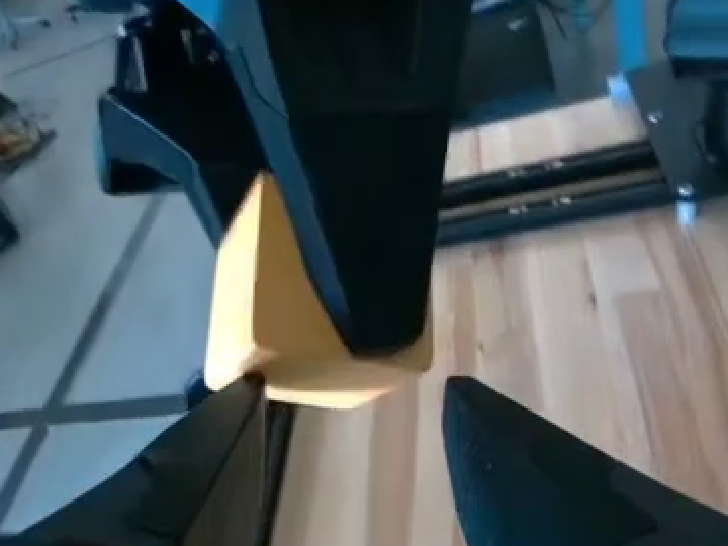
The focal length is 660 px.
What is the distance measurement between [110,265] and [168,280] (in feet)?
1.30

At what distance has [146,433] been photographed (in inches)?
70.74

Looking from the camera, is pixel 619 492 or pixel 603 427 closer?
pixel 619 492

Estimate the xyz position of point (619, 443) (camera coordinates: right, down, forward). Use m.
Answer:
(0.158, 0.106, 0.417)

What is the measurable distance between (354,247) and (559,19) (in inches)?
119.85

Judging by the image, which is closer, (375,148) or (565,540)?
(565,540)

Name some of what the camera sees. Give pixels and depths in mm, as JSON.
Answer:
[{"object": "orange cube", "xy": [284, 320], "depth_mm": 95}]

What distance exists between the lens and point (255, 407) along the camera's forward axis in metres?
0.09

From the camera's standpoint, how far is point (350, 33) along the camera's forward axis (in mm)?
97

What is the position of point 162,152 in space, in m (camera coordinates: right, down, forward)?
(-0.044, -0.026, 0.140)

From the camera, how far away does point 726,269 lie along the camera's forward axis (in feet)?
1.61

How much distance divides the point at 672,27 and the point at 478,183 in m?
0.21

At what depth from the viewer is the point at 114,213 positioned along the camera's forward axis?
2.93m

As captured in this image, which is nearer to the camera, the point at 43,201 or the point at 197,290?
the point at 197,290

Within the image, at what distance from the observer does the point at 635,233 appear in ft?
1.79

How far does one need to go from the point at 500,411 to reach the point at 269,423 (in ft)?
1.43

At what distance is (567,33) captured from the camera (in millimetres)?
2708

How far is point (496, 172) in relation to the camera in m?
0.63
